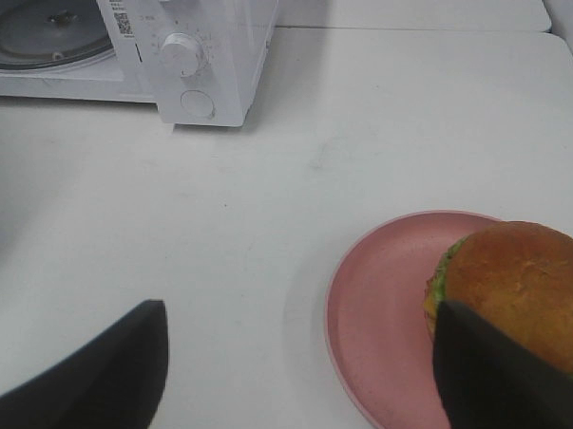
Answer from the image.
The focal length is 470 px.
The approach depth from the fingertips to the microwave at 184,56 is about 37 cm.
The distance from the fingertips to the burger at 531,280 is 20 cm.
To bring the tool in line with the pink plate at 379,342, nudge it right.
